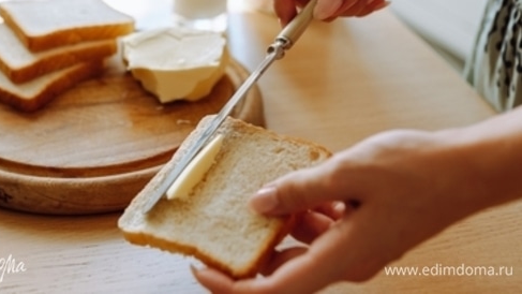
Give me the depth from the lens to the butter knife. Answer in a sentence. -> The distance from the camera to the butter knife is 77.9 centimeters.
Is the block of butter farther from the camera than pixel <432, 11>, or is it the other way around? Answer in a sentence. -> Of the block of butter and pixel <432, 11>, the camera is farther from pixel <432, 11>.
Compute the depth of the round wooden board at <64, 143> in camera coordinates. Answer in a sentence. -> As far as I can tell, the round wooden board at <64, 143> is 86.1 centimeters from the camera.
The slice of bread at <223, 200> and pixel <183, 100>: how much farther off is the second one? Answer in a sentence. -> Relative to the camera, pixel <183, 100> is deeper than the slice of bread at <223, 200> by 17.1 centimeters.
